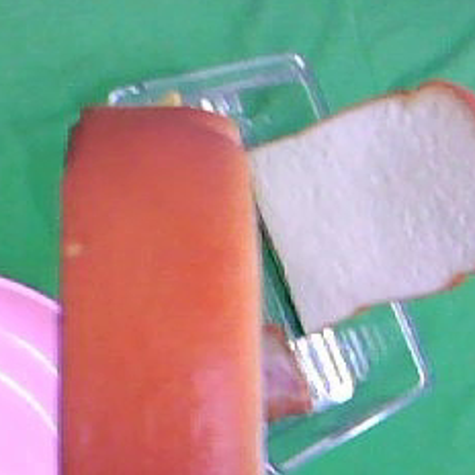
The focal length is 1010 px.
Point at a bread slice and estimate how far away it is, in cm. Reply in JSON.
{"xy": [387, 201], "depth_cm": 50.2}
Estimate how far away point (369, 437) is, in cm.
57.2
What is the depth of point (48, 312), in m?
0.433
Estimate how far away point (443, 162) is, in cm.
47.7
